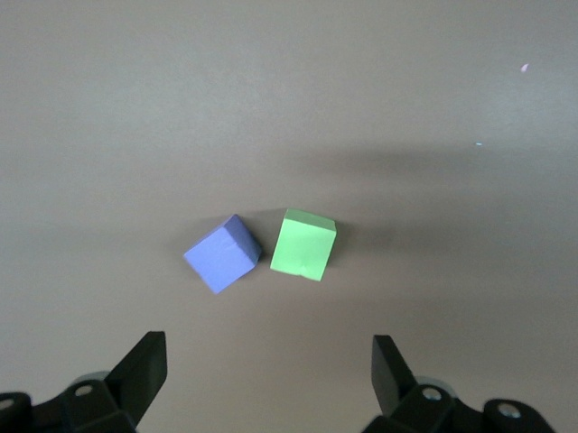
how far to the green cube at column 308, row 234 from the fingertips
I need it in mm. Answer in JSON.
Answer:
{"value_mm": 224}
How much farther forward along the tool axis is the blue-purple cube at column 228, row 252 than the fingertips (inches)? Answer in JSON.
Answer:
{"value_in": 9.0}
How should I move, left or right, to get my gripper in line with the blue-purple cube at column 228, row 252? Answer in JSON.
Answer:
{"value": "left"}
